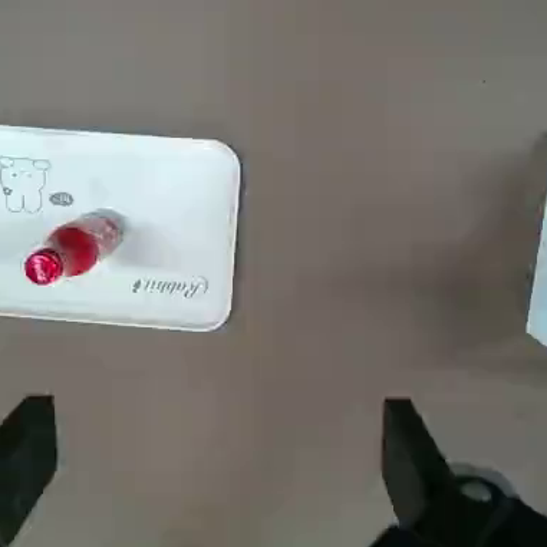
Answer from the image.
finger-to-red cap seen at (43,264) gap: 35 centimeters
